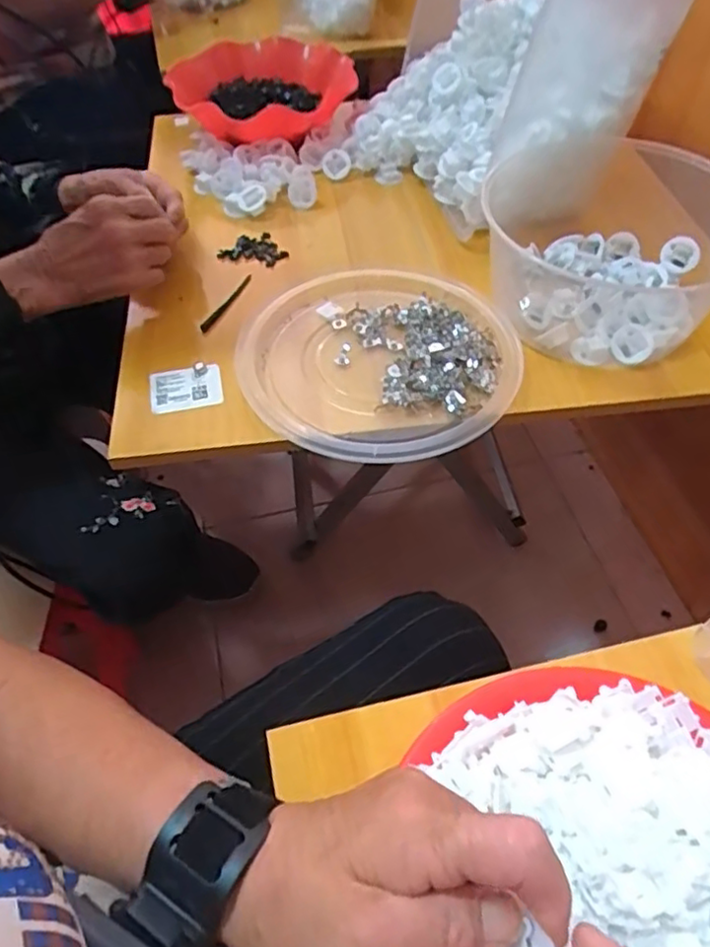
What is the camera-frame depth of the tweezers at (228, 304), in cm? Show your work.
Edge pixels: (251, 279), (201, 331)
Physical size parallel to the image plane ≈ 6.9 cm
Apparent size = √((251 − 201)² + (331 − 279)²) = 72 px
Focal length ≈ 630 px
Depth = focal length × physical size / apparent size = 630 × 6.9 / 72 = 60.4 cm
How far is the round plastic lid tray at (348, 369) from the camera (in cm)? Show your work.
Edge pixels: (234, 366), (524, 366)
Physical size parallel to the image plane ≈ 24.7 cm
Apparent size = 524 − 234 = 290 px
Depth = focal length × physical size / apparent size = 630 × 24.7 / 290 = 53.7 cm
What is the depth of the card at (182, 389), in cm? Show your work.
Edge pixels: (149, 394), (222, 382)
Physical size parallel to the image plane ≈ 6.2 cm
Apparent size = √((222 − 149)² + (394 − 382)²) = 74 px
Depth = focal length × physical size / apparent size = 630 × 6.2 / 74 = 52.8 cm
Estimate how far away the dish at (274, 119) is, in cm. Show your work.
Edge pixels: (171, 94), (358, 85)
Physical size parallel to the image plane ≈ 23.6 cm
Apparent size = √((358 − 171)² + (94 − 85)²) = 187 px
Depth = focal length × physical size / apparent size = 630 × 23.6 / 187 = 79.5 cm
